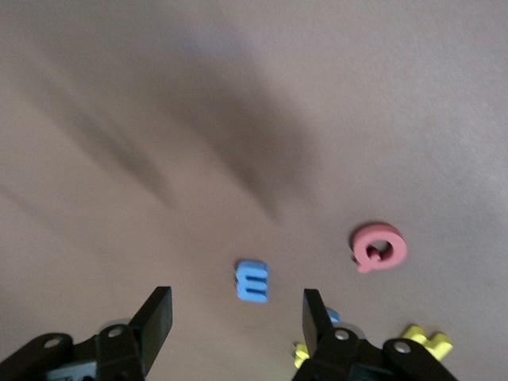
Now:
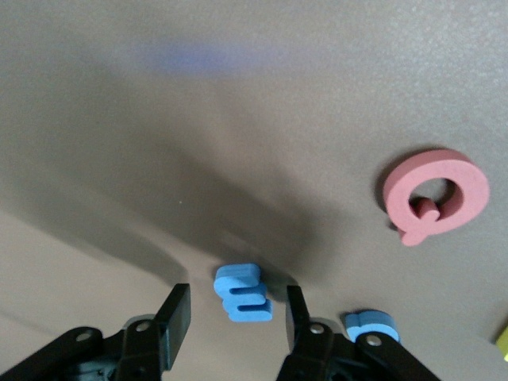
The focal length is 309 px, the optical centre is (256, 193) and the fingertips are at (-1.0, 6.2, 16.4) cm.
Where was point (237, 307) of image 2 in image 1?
[245, 289]
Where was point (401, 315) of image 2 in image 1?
[347, 315]
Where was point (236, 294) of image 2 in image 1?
[248, 280]
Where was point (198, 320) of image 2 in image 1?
[213, 293]
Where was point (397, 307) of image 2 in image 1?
[345, 309]
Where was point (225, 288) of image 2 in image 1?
[243, 274]
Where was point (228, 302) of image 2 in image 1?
[241, 284]
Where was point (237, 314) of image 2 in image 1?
[244, 294]
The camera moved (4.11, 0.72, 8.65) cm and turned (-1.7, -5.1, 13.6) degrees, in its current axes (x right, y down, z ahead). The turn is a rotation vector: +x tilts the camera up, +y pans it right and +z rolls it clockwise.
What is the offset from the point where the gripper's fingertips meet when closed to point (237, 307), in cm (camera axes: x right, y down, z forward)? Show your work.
Match in image 1: (245, 289)
Lens distortion: small
Corrected for the turn = (245, 289) rotated by (1.7, 5.1, -13.6) degrees = (294, 276)
Shift in x = 294 - 237 = 57 px
Pixels from centre = 294 - 256 = 38 px
Depth = (focal length × move right - pixels from centre × move ahead) / shift = (309 × 4.11 - 38 × 8.65) / 57 = (1269.99 - 328.7) / 57 = 941.29 / 57 = 16.5 cm
Right of the camera = (x - centre x) × depth / focal length = (237 - 256) × 16.5 / 309 = -1.0 cm
Down from the camera = (y - centre y) × depth / focal length = (307 - 193) × 16.5 / 309 = 6.1 cm
Offset = (right, down, depth) - fingertips = (-1.0, 6.1, 16.5) - (-1.0, 6.2, 16.4) = (0.0, -0.1, 0.1) cm
If I closed now, would that point be between the fingertips? yes
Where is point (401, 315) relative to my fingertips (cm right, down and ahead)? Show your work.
Match in image 1: (347, 315)
Lens distortion: small
Corrected for the turn = (347, 315) rotated by (1.7, 5.1, -13.6) degrees = (403, 280)
Shift in y = 280 - 315 = -35 px
Pixels from centre = 280 - 193 = 87 px
Depth = (focal length × move down - pixels from centre × move ahead) / shift = (309 × 0.72 - 87 × 8.65) / (-35) = (222.48 - 752.55) / (-35) = -530.07 / (-35) = 15.1 cm
Right of the camera = (x - centre x) × depth / focal length = (401 - 256) × 15.1 / 309 = 7.1 cm
Down from the camera = (y - centre y) × depth / focal length = (315 - 193) × 15.1 / 309 = 6.0 cm
Offset = (right, down, depth) - fingertips = (7.1, 6.0, 15.1) - (-1.0, 6.2, 16.4) = (8.1, -0.2, -1.3) cm
If I closed now, would that point be between the fingertips? no
